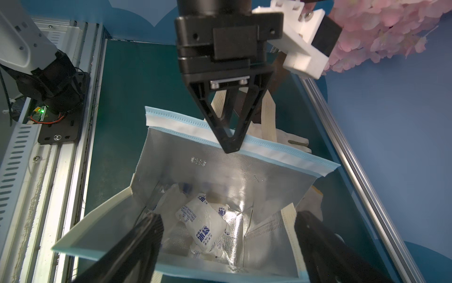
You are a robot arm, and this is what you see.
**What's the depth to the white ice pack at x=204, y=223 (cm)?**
31.8 cm.

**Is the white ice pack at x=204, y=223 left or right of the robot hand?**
Left.

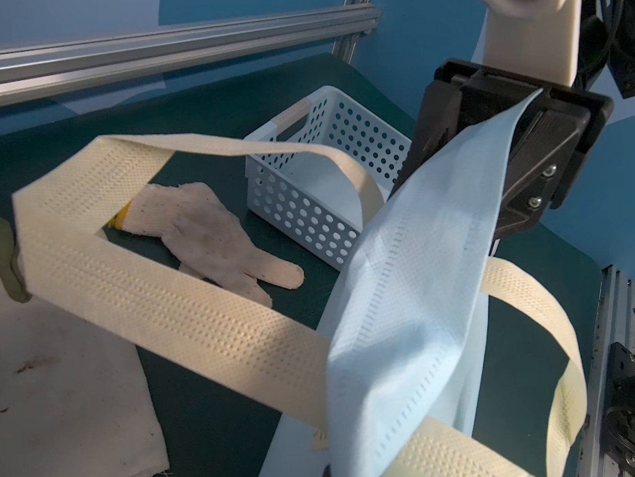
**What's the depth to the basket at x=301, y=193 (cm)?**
33.5 cm.

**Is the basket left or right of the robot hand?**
Left.

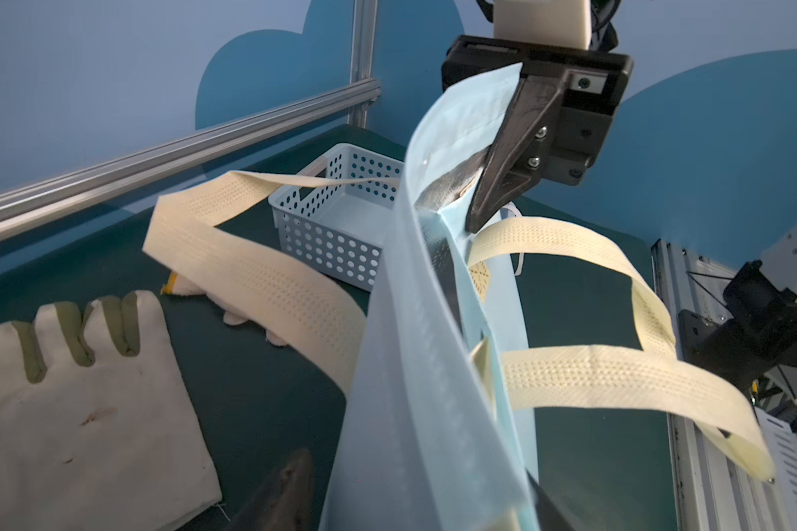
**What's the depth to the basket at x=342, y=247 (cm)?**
40.2 cm.

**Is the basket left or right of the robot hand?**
Left.

